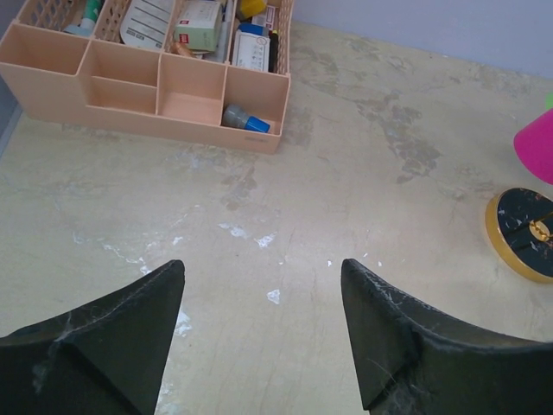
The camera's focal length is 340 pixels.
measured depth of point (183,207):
423 millimeters
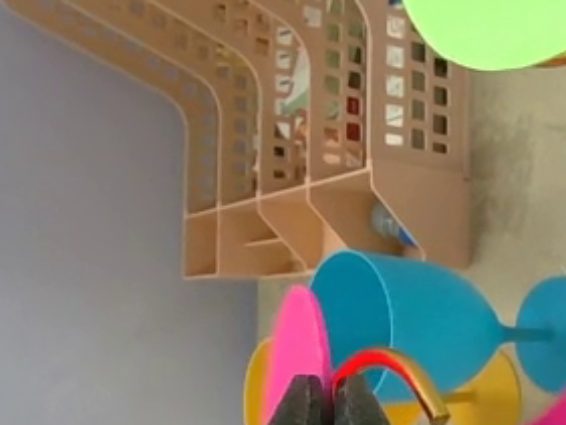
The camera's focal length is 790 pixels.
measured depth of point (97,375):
804 millimeters
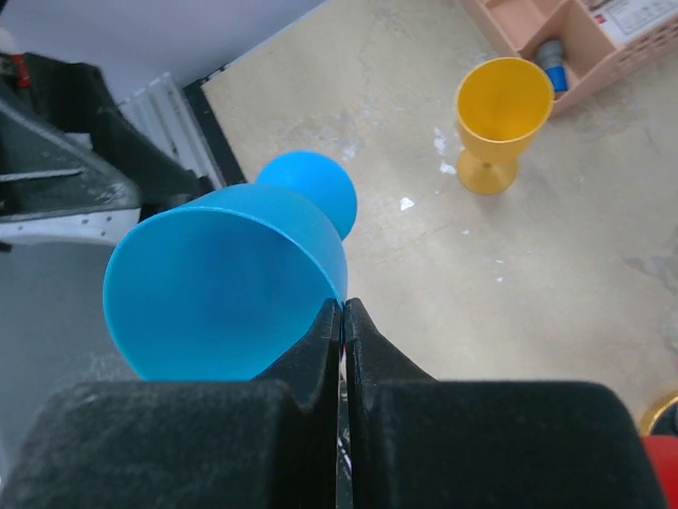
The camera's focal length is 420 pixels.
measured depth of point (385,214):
553 millimeters
